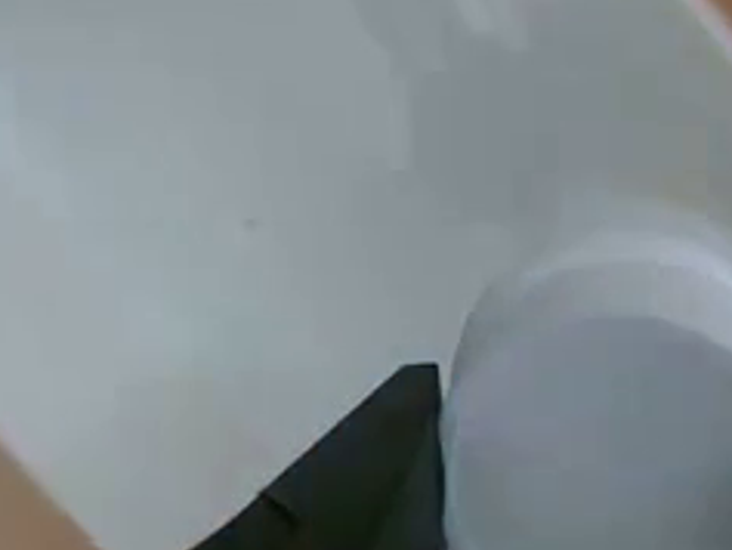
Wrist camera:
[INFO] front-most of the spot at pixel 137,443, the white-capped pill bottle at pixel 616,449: The white-capped pill bottle at pixel 616,449.
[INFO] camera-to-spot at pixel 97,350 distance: 23 cm.
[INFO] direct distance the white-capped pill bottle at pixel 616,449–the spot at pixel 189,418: 15 cm.
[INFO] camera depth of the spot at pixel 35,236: 23 cm.
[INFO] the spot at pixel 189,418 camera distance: 23 cm.
